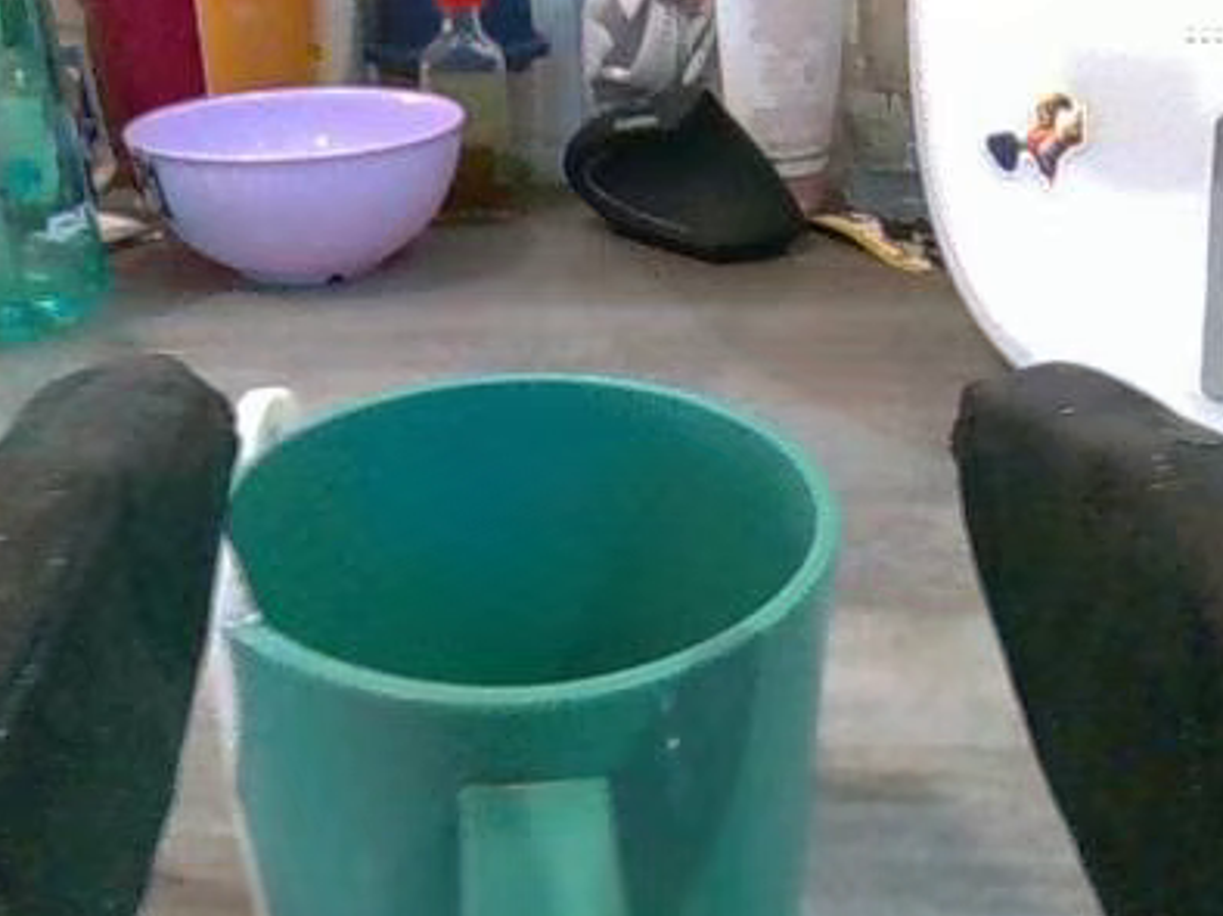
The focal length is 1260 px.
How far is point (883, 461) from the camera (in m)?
0.362
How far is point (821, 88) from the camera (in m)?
0.557
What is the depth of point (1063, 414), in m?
0.084
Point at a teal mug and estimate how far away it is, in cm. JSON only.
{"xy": [529, 631], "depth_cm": 20.4}
